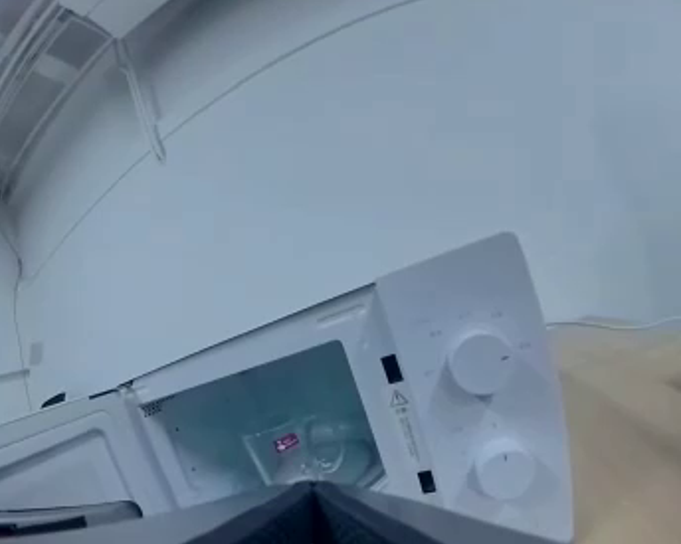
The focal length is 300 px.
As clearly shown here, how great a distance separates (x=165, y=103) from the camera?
1.37 metres

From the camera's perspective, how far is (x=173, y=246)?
1.29 m

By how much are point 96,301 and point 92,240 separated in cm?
36.8

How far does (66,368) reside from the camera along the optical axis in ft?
4.91

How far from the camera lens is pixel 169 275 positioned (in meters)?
1.29

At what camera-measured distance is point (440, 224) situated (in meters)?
1.02

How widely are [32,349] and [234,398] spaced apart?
2553mm

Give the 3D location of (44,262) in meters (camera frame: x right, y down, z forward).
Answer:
(-2.091, -0.185, 1.591)

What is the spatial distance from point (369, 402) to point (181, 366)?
0.649ft

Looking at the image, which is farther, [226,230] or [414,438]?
[226,230]

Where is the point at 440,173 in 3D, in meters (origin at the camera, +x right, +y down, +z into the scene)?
(0.344, -0.347, 1.031)

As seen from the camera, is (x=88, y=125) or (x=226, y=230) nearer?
(x=226, y=230)

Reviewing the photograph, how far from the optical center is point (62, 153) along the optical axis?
1.61m

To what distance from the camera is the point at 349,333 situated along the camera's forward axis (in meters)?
0.23

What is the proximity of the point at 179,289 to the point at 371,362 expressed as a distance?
1295mm

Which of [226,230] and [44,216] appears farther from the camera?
[44,216]

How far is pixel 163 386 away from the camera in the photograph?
282 mm

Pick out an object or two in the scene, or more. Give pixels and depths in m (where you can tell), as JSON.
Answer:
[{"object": "cup", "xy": [315, 452]}, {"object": "control panel", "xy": [478, 404], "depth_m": 0.171}]
